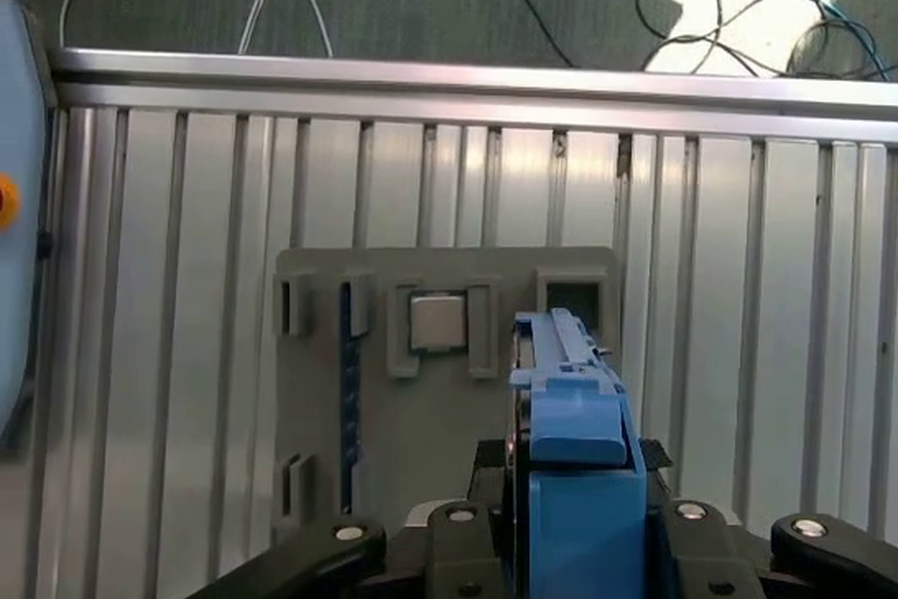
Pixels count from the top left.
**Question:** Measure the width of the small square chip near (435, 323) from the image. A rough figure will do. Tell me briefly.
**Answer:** Roughly 3 centimetres.

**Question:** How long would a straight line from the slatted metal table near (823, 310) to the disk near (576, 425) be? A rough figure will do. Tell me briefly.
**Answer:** Just about 32 centimetres.

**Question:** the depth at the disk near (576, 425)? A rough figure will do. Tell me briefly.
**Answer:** Close to 12 centimetres.

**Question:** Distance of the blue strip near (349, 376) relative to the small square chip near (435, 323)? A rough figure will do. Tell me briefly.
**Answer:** 6 centimetres

